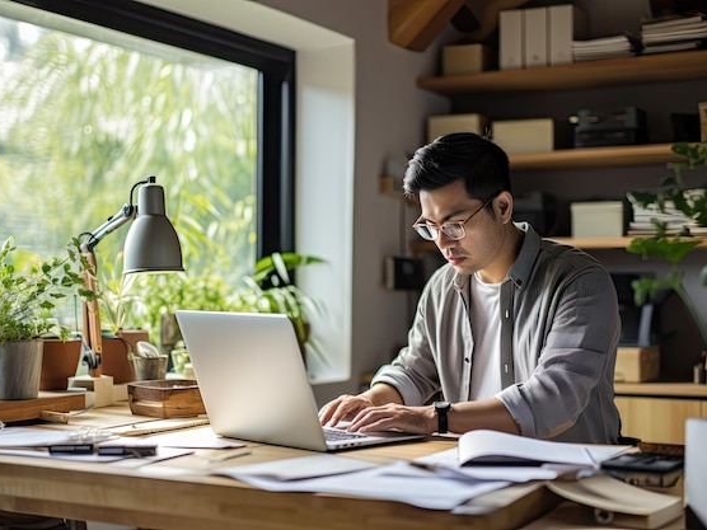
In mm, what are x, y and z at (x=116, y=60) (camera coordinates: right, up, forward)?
(-805, 695, 3746)

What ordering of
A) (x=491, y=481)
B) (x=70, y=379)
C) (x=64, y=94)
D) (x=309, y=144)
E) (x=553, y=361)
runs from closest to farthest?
(x=491, y=481) < (x=553, y=361) < (x=70, y=379) < (x=64, y=94) < (x=309, y=144)

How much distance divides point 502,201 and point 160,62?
1652mm

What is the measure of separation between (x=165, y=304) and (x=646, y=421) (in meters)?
1.82

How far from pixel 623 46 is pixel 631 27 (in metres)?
0.36

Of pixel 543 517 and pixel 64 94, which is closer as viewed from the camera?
pixel 543 517

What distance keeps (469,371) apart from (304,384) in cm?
90

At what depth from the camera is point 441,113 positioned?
5.07 meters

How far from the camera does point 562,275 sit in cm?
273

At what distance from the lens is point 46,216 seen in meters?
3.50

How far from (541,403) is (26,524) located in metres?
1.28

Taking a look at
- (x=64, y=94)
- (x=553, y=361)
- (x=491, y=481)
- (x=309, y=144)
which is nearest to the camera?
(x=491, y=481)

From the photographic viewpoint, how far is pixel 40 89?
3.47m

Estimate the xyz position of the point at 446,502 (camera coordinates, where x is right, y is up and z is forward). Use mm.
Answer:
(141, -358, 1659)

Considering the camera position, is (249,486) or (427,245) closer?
(249,486)

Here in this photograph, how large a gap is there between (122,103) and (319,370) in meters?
1.36

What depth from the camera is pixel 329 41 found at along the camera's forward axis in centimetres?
434

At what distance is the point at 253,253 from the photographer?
442 centimetres

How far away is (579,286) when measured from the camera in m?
2.65

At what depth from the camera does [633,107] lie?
4443mm

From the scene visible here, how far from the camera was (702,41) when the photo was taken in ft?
14.0

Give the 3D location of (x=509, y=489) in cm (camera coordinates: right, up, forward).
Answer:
(25, -36, 178)
